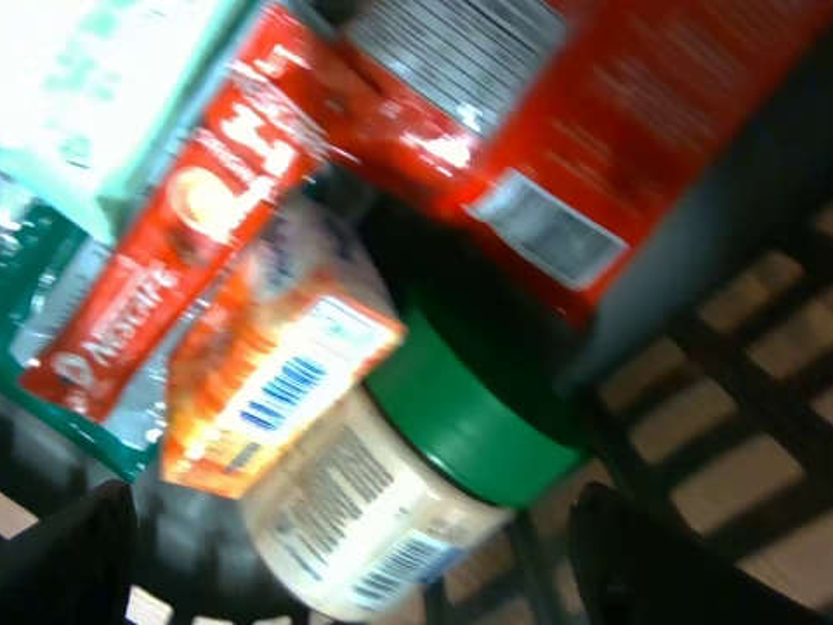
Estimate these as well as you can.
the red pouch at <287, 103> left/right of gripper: left
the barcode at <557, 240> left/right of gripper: right
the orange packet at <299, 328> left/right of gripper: left
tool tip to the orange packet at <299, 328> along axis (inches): 2
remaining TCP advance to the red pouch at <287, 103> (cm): 8
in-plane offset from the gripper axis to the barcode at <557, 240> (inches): right 2, then up 1
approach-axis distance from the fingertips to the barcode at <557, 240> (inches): 3
